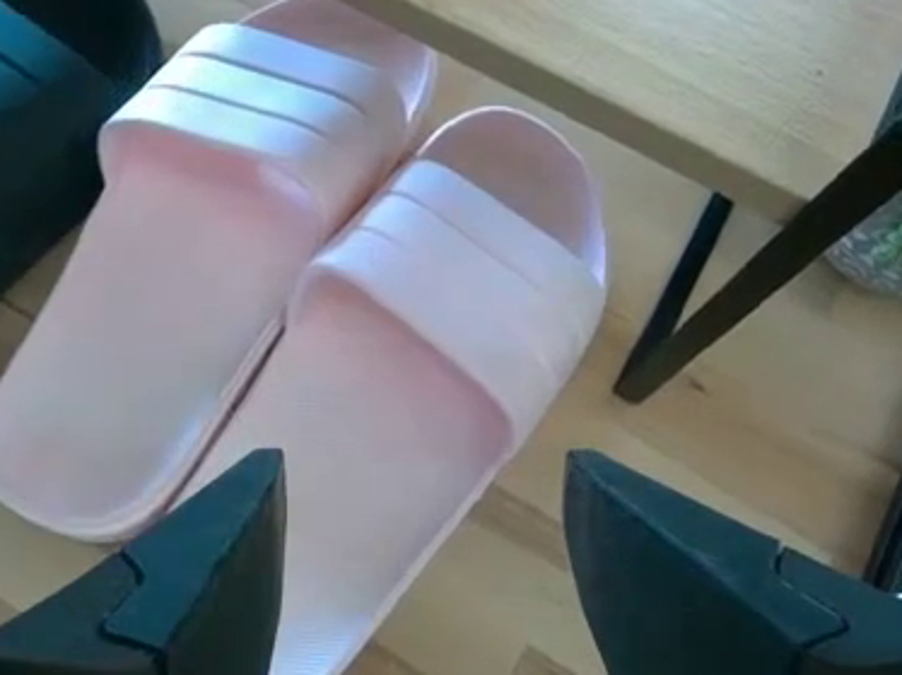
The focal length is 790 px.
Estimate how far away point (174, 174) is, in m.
0.293
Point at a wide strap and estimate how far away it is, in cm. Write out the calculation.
Pixel: (488, 290)
Edge pixels: (348, 231), (579, 356)
Size in pixels = sqrt((579 - 348)^2 + (356 - 231)^2) = 263 px
True size: about 9.2 cm
Distance from the camera = focal length * true size / size in pixels = 790 * 9.2 / 263 = 27.6 cm
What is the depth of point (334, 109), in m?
0.294
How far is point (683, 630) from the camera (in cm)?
7.6
